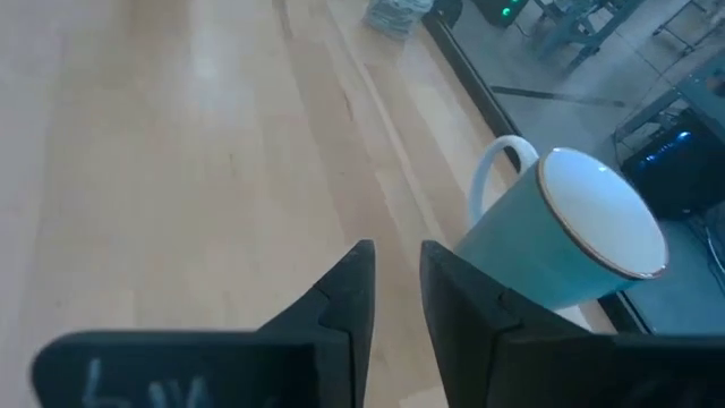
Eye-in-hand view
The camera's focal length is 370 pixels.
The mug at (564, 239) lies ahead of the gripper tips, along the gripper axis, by 0.09 meters.
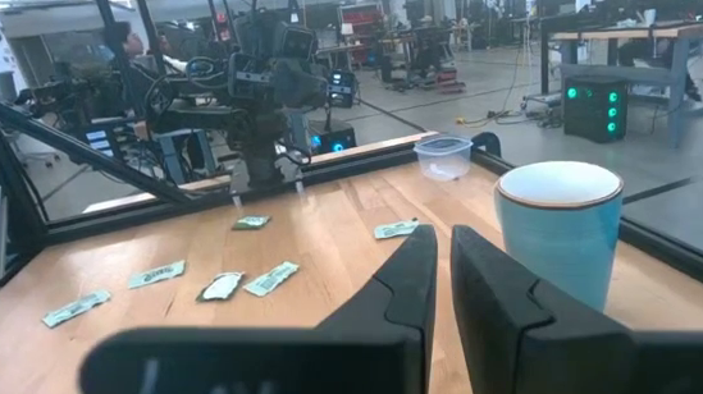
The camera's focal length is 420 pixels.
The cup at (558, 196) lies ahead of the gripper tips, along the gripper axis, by 0.19 meters.
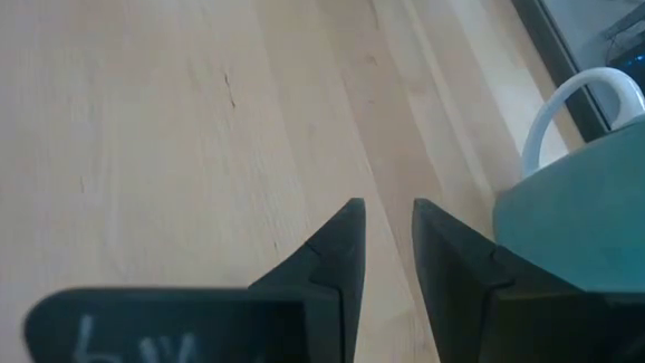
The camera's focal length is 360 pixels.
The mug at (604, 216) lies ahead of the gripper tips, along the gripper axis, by 0.06 meters.
